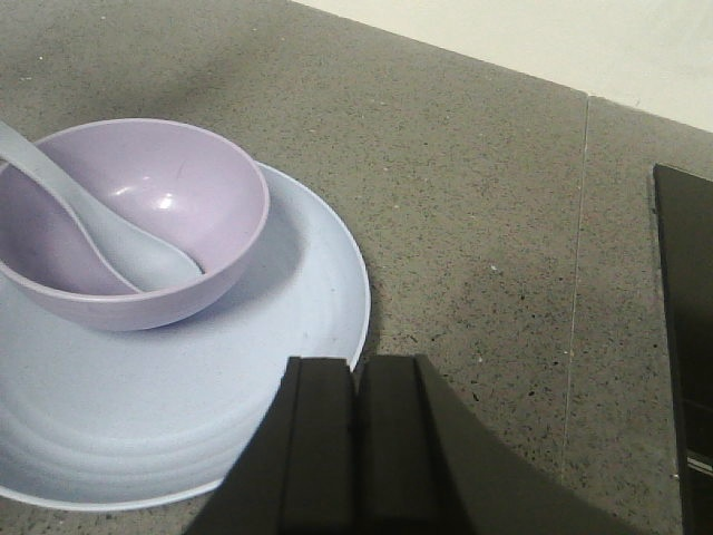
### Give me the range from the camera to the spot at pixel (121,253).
approx. 12.0 inches

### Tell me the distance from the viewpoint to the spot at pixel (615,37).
approx. 21.0 inches

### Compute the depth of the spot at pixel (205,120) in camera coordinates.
approx. 17.1 inches

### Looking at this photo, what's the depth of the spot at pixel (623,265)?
approx. 15.6 inches

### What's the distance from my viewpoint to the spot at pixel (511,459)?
approx. 3.0 inches

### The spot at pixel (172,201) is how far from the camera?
approx. 13.2 inches

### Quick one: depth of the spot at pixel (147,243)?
approx. 12.3 inches

